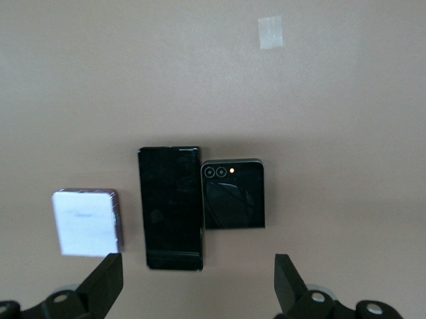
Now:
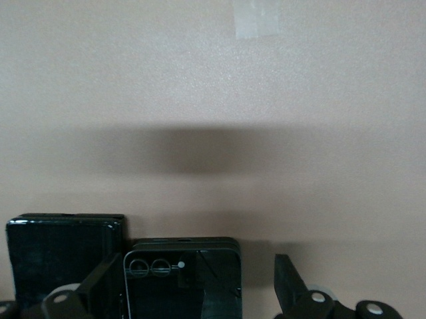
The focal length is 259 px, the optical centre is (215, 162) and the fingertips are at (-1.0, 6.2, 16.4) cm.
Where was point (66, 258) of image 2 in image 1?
[169, 168]
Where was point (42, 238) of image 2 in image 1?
[157, 157]
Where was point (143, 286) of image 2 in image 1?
[211, 183]
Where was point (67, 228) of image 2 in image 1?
[170, 151]
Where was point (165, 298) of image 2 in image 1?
[223, 190]
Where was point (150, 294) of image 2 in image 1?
[215, 188]
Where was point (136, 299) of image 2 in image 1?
[207, 191]
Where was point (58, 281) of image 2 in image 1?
[165, 183]
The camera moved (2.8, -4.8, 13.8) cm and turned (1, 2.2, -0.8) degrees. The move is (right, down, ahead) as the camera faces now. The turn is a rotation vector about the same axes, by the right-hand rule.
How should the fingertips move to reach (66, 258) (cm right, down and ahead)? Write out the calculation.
In image 1: (169, 168)
Lens distortion: small
Corrected for the turn = (169, 168) rotated by (-1, -2.2, 0.8) degrees = (159, 172)
Shift in x = 159 - 66 = 93 px
Pixels from centre = 159 - 215 = -56 px
Depth = (focal length * move right - pixels from centre * move ahead) / shift = (259 * 2.8 - (-56) * 13.8) / 93 = (725.2 - (-772.8)) / 93 = 1498 / 93 = 16.1 cm
Right of the camera = (x - centre x) * depth / focal length = (66 - 215) * 16.1 / 259 = -9.3 cm
Down from the camera = (y - centre y) * depth / focal length = (258 - 162) * 16.1 / 259 = 6.0 cm
Offset = (right, down, depth) - fingertips = (-9.3, 6.0, 16.1) - (-1.0, 6.2, 16.4) = (-8.3, -0.2, -0.3) cm
Would closing now pinch that exact spot? no
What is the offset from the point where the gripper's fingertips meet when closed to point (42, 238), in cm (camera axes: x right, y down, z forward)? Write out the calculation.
In image 1: (157, 157)
Lens distortion: small
Corrected for the turn = (157, 157) rotated by (-1, -2.2, 0.8) degrees = (147, 161)
Shift in x = 147 - 42 = 105 px
Pixels from centre = 147 - 215 = -68 px
Depth = (focal length * move right - pixels from centre * move ahead) / shift = (259 * 2.8 - (-68) * 13.8) / 105 = (725.2 - (-938.4)) / 105 = 1663.6 / 105 = 15.8 cm
Right of the camera: about -10.7 cm
Down from the camera: about 4.7 cm
Offset = (right, down, depth) - fingertips = (-10.7, 4.7, 15.8) - (-1.0, 6.2, 16.4) = (-9.7, -1.5, -0.6) cm
Would closing now pinch that exact spot? no
